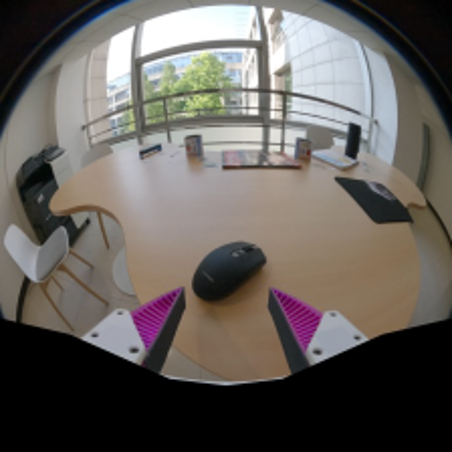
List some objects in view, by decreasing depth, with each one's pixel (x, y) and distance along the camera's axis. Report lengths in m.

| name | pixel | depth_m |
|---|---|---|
| green tree | [128, 126] | 1.742 |
| green tree | [166, 85] | 1.461 |
| white chair | [319, 136] | 1.304 |
| white chair | [97, 152] | 1.207 |
| book | [150, 150] | 0.788 |
| book | [329, 156] | 0.672 |
| mug | [194, 146] | 0.640 |
| book | [239, 158] | 0.607 |
| mug | [303, 146] | 0.579 |
| black computer mouse | [227, 267] | 0.211 |

